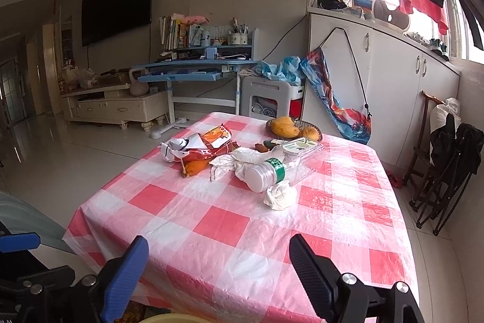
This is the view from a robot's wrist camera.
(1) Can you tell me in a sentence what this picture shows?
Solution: A table with a red and white checked cover holds a plastic bottle, crumpled tissues, snack packaging and a basket of yellow-orange fruit, with two gripper jaws in the foreground.
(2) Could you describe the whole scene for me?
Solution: This is a room with a tiled floor and a table covered in a red and white checked cloth, on which sit a clear bottle, wrappers, crumpled white tissues and a basket of fruit. Behind it are a blue desk with books and other items, a low cabinet beneath a dark screen, and tall white cupboards with a colorful bag hanging in front. Dark gripper jaws with blue parts reach in from the bottom of the view.
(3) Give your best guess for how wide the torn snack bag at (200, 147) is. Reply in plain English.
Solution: Maybe 4.4 centimetres.
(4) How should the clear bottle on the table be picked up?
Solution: Grip it gently around its middle, since thin plastic can crumple if squeezed hard.
